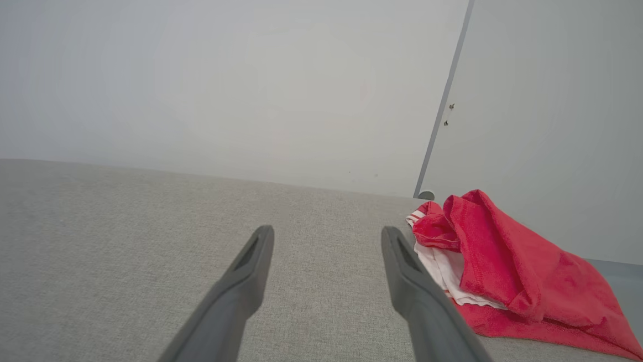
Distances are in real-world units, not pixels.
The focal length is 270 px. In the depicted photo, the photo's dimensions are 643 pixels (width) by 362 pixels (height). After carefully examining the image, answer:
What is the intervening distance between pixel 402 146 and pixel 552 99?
34.5 cm

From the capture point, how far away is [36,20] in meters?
0.545

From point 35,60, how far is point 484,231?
3.041ft

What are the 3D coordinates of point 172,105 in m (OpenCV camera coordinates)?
(-0.337, -0.171, 0.616)

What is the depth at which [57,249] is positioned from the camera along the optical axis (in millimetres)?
286

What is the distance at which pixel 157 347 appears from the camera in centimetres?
21.0

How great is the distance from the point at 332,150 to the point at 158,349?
50.0 centimetres

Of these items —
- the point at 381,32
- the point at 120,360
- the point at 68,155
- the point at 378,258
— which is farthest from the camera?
the point at 68,155

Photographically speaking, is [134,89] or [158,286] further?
[134,89]

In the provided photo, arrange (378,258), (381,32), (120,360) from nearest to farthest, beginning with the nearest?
(120,360) < (378,258) < (381,32)

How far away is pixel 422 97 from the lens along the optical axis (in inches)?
22.25

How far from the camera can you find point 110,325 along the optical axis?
8.66 inches

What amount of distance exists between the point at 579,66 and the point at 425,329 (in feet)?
2.483

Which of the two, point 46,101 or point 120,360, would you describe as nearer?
point 120,360

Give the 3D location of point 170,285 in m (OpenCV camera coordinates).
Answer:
(-0.144, 0.100, 0.257)

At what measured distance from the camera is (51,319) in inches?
8.72

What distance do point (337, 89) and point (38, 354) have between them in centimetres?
55.7

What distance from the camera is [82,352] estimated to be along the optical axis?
202mm

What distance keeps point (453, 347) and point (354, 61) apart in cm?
54.5

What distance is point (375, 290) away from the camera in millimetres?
276

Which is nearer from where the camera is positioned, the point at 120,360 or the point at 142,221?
the point at 120,360

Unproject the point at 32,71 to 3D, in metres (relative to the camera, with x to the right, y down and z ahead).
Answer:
(-0.663, -0.251, 0.599)

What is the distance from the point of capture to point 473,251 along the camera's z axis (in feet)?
0.886
